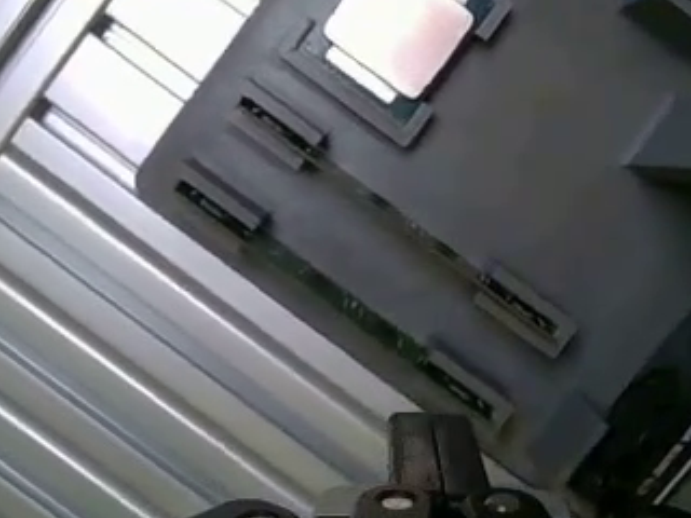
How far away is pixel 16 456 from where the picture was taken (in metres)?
0.336

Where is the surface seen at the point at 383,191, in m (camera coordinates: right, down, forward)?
(0.014, -0.025, 0.312)

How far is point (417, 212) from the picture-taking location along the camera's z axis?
12.27 inches

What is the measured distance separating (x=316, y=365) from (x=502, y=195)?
9.5 centimetres

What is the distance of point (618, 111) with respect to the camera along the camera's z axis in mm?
305

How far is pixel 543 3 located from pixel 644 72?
1.76 inches

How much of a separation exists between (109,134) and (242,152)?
5.3 centimetres

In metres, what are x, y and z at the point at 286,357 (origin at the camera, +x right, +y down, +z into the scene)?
(-0.023, 0.037, 0.329)

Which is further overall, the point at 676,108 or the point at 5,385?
the point at 5,385

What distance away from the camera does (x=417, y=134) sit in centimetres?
30.8

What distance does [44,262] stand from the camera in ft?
1.077

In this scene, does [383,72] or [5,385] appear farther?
[5,385]

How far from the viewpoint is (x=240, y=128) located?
28.8 centimetres

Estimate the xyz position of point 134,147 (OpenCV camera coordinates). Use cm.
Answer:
(-8.0, -4.2, 32.1)

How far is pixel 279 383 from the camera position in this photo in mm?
329

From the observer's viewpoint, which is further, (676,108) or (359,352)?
(359,352)

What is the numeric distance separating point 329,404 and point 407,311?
0.048 metres

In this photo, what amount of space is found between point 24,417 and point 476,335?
176 millimetres

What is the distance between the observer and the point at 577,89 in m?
0.305

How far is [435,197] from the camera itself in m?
0.311

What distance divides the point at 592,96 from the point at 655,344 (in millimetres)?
94
